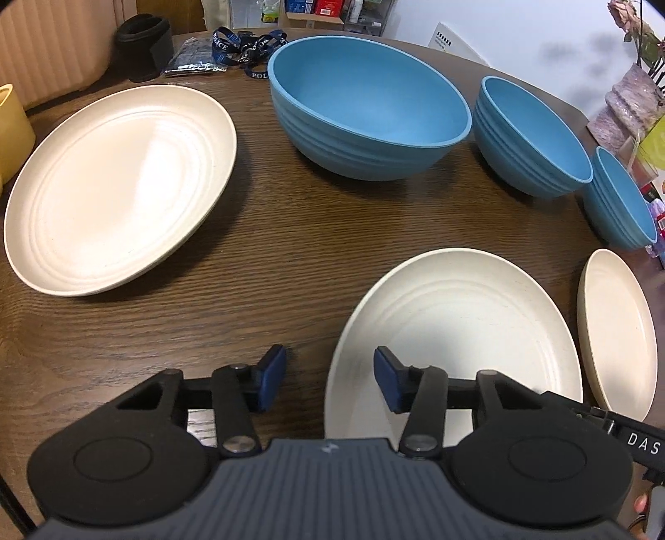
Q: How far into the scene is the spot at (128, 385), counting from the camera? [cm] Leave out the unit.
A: 14.2
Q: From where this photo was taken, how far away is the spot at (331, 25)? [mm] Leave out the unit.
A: 1290
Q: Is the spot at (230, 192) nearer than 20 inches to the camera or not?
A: yes
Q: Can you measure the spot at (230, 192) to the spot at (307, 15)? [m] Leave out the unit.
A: 1.667
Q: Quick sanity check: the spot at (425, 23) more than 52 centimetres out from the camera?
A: yes
